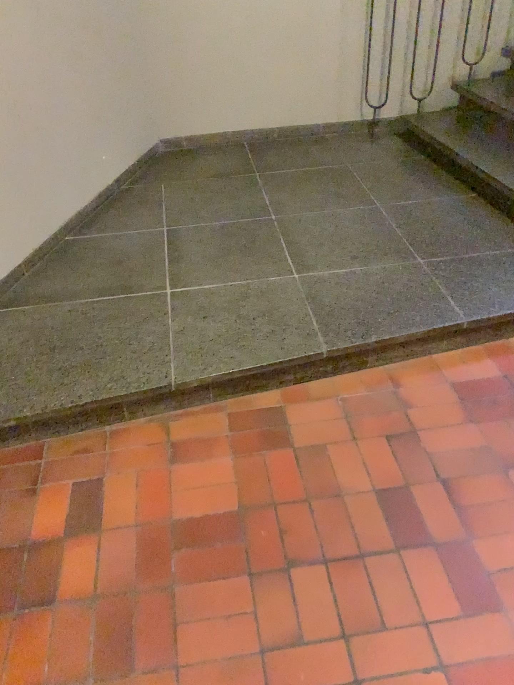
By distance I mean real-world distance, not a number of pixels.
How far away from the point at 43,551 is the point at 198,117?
2881 mm

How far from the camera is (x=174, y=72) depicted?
3459mm

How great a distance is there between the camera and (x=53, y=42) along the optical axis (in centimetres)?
250

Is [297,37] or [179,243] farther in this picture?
[297,37]

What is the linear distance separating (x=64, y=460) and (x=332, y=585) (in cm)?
95

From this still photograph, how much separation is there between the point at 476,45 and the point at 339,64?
89 centimetres

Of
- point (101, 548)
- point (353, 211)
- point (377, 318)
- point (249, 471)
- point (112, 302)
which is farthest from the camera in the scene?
point (353, 211)

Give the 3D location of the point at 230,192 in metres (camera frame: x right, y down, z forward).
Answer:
(-0.14, -0.79, 3.15)

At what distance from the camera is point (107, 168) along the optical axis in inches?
123

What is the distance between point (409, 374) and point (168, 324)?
0.93 metres

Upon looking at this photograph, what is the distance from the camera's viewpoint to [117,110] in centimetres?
311

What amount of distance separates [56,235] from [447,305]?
182 cm

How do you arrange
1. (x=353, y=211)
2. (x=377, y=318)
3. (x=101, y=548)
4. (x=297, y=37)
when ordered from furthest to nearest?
(x=297, y=37)
(x=353, y=211)
(x=377, y=318)
(x=101, y=548)

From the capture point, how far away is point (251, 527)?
5.38 ft

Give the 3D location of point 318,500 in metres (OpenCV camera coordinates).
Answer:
(0.19, 0.49, 1.70)

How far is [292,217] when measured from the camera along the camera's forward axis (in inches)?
114

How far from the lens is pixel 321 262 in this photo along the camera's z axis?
8.23 ft

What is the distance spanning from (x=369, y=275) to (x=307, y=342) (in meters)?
0.53

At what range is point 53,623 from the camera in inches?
56.6

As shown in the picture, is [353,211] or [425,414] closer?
[425,414]

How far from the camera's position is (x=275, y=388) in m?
2.08

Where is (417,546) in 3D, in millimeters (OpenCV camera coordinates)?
(445, 580, 1564)

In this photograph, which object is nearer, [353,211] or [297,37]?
[353,211]
